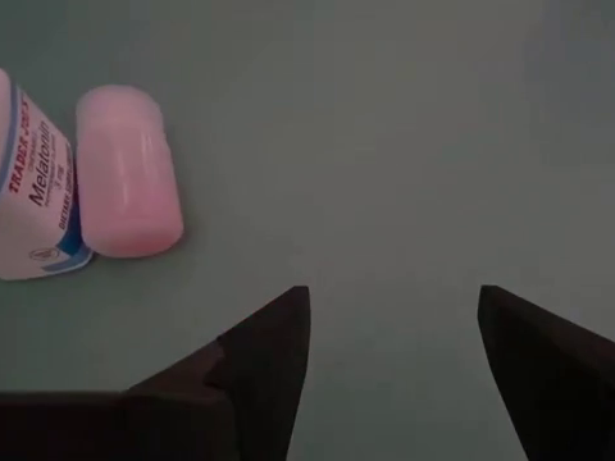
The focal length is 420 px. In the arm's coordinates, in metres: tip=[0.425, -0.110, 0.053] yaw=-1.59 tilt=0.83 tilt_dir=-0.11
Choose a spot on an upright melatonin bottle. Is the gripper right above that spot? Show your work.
Upright melatonin bottle: at (3, 179)
Spot straight below the gripper: (370, 351)
Offset right in the picture ≈ -0.112 m
Offset up in the picture ≈ 0.034 m
Picture right, in the arm's axes = (cos(yaw), sin(yaw)) = (cos(-1.59), sin(-1.59)) = (-0.019, -1.000)
Picture up, in the arm's axes = (-sin(yaw), cos(yaw)) = (1.000, -0.019)
Move = offset right × picture right + offset up × picture up = -0.112 × (-0.019, -1.000) + 0.034 × (1.000, -0.019) = (0.036, 0.111) m
Goal = tip + move = (0.425, -0.110) + (0.036, 0.111) = (0.461, 0.001) m
Distance to move = √(0.036² + 0.111²) = 0.117 m
Lined up (within 0.02 m)? 0.117 ≥ 0.02, so no
